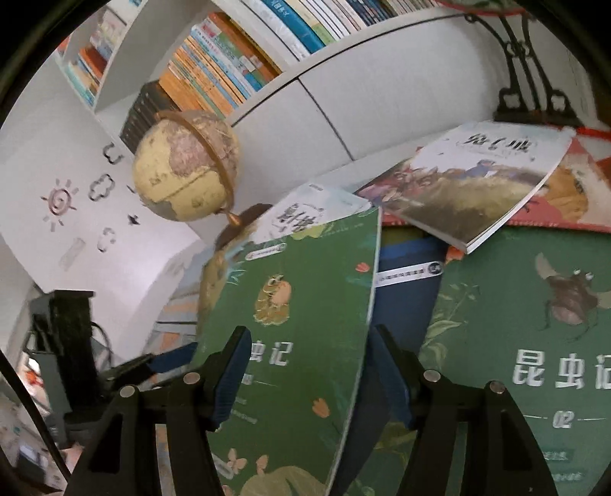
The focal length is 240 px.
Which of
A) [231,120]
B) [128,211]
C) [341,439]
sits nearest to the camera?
[341,439]

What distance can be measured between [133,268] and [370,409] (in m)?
1.813

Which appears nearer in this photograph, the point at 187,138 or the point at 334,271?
the point at 334,271

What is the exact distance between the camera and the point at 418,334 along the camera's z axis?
0.113 metres

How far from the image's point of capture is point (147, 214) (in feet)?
4.880

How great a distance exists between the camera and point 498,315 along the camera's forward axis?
8.8 centimetres

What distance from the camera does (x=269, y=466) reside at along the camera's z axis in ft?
0.308

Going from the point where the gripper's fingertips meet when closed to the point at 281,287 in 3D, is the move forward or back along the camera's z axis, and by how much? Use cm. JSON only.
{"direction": "forward", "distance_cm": 5.8}

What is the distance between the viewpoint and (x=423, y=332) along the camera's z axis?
0.368ft

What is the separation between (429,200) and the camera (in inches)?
6.24

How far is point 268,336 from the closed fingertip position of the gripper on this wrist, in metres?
0.046

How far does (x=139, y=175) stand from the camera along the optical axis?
26.0cm

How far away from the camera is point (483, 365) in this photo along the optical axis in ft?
0.257

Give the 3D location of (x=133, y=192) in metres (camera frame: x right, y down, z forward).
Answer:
(-1.372, -0.611, 1.390)

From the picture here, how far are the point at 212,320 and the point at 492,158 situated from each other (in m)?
0.316

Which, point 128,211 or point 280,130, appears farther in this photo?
point 128,211

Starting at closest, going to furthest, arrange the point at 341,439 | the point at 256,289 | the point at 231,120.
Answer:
1. the point at 341,439
2. the point at 256,289
3. the point at 231,120

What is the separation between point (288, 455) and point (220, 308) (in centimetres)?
16.3

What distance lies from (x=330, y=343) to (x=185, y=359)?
16.0 cm

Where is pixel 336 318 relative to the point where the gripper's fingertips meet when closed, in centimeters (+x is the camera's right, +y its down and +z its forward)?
(1.6, -0.8, 1.0)

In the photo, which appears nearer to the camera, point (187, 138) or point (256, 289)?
point (256, 289)

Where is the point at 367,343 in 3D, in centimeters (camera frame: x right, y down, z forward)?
(3.2, 4.0, 12.2)

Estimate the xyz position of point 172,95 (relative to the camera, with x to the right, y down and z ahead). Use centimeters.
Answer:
(-31.3, -40.4, 35.9)

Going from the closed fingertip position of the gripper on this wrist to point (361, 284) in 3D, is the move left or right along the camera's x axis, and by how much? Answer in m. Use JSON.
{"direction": "right", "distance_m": 0.032}

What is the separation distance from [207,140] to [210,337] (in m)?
0.241

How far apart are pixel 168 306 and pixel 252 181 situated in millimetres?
320

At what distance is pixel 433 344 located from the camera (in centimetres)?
10.0
